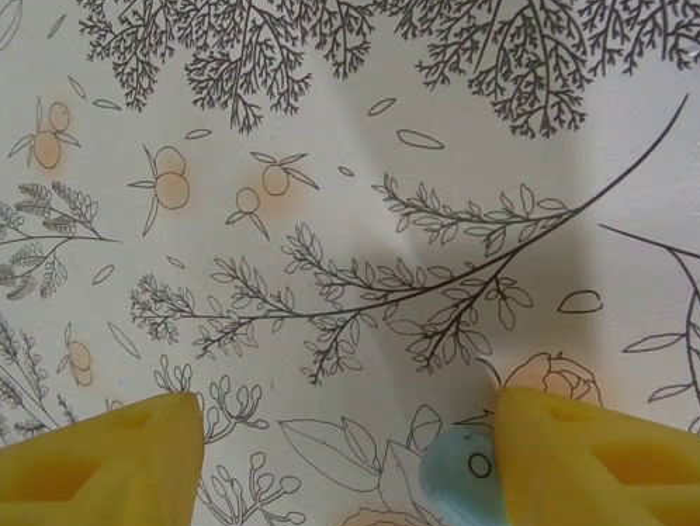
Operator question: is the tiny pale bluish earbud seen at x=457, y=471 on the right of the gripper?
yes
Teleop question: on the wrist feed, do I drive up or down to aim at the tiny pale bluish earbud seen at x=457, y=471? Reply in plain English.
Down, in its own frame.
